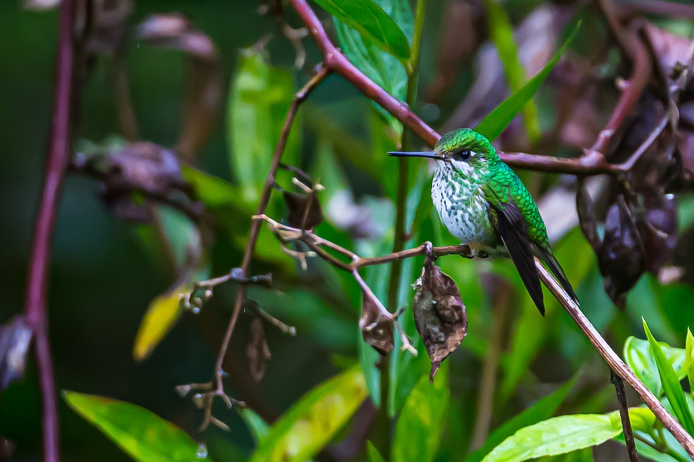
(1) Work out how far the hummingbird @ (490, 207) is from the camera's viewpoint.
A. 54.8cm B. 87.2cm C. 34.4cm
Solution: C
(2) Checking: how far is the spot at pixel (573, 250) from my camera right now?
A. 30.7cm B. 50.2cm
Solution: B
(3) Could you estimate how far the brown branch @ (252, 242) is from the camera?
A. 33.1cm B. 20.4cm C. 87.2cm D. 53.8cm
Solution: A
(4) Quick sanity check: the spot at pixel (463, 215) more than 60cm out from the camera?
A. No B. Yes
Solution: A
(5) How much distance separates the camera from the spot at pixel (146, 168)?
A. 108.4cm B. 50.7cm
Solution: B
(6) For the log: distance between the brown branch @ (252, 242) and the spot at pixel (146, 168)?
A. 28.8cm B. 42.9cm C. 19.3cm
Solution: C
